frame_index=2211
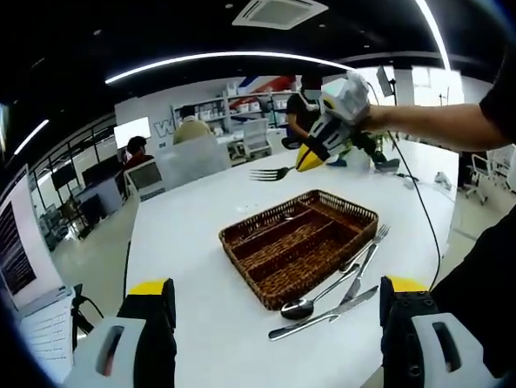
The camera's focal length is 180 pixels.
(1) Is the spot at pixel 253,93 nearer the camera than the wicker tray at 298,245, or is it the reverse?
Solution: wicker tray at 298,245
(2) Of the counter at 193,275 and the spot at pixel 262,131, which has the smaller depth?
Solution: counter at 193,275
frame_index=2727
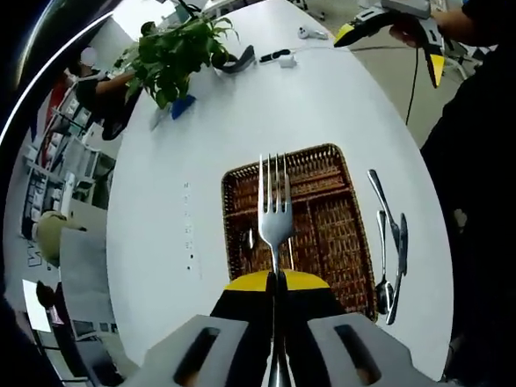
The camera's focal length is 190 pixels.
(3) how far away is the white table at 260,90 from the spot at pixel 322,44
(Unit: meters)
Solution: 0.33
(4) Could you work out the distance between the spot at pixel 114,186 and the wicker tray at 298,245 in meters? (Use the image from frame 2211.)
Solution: 4.49
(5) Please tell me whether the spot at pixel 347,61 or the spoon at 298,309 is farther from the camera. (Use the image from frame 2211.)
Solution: spot at pixel 347,61
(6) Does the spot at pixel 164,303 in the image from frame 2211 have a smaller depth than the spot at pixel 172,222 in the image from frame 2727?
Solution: Yes
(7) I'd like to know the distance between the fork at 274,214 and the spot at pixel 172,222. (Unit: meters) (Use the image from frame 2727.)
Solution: 0.44
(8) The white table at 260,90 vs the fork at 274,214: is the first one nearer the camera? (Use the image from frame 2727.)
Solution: No
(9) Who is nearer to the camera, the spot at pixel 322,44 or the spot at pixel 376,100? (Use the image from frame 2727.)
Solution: spot at pixel 376,100
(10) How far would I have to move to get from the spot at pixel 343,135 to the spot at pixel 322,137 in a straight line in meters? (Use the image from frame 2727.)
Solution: 0.05
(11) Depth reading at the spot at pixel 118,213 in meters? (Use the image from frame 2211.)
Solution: 3.29
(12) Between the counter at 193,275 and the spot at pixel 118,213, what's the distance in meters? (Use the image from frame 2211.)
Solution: 4.21
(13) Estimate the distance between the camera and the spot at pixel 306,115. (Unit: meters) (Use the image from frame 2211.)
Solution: 1.63
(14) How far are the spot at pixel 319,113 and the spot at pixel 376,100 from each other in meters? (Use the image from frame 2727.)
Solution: 0.17
